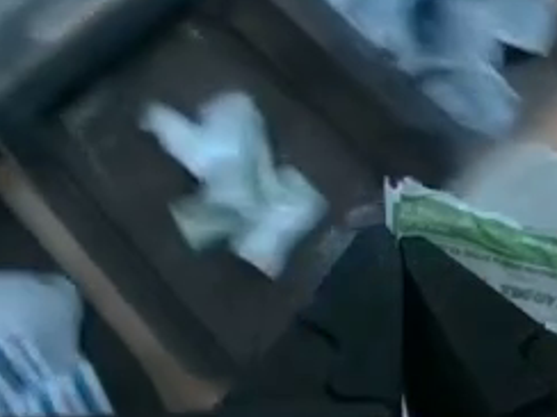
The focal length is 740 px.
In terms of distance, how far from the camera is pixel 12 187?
39.0cm

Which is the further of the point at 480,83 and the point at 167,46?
the point at 167,46

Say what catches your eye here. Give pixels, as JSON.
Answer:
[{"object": "green-print packet", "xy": [501, 251]}]

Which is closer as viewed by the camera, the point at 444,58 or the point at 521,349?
the point at 521,349

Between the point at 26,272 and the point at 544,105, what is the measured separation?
27.7 cm

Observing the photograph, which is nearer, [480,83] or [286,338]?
[286,338]

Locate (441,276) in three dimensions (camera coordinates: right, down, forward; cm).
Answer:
(2.0, 0.8, 9.0)

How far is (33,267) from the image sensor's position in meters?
0.377

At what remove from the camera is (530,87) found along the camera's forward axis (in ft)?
1.258

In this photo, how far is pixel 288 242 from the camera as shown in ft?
1.203

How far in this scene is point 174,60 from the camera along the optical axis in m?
0.404

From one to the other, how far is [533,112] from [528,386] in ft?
1.125

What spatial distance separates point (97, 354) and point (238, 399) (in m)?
0.314

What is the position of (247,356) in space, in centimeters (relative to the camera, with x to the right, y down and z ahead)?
(-1.4, 6.9, 35.6)

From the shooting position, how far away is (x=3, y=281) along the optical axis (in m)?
0.362

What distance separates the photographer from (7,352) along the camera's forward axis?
340 mm

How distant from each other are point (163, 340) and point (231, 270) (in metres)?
0.046

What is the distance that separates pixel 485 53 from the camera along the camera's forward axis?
1.183ft
